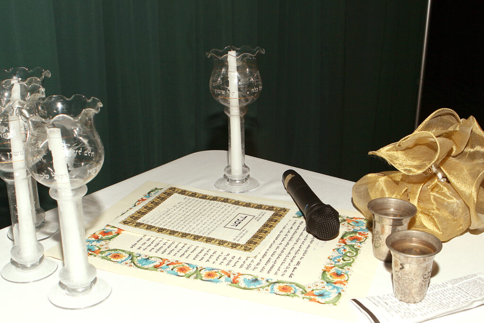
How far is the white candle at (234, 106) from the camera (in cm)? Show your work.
Opposite edges: (234, 50), (236, 176)
Real size ≈ 27.9 cm
Apparent size = √((236 - 234)² + (176 - 50)²) = 126 px
Focal length ≈ 460 px
Distance = focal length · real size / apparent size = 460 · 27.9 / 126 = 101.9 cm
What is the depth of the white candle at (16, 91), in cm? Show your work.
Opposite edges: (15, 79), (15, 100)
Real size ≈ 3.3 cm
Apparent size = 100 - 79 = 21 px
Distance = focal length · real size / apparent size = 460 · 3.3 / 21 = 72.3 cm
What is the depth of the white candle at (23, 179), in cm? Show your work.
Opposite edges: (15, 116), (29, 260)
Real size ≈ 21.4 cm
Apparent size = √((29 - 15)² + (260 - 116)²) = 145 px
Distance = focal length · real size / apparent size = 460 · 21.4 / 145 = 67.9 cm
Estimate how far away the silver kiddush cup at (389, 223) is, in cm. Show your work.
Opposite edges: (388, 197), (388, 261)
Real size ≈ 9.9 cm
Apparent size = 261 - 197 = 64 px
Distance = focal length · real size / apparent size = 460 · 9.9 / 64 = 71.2 cm
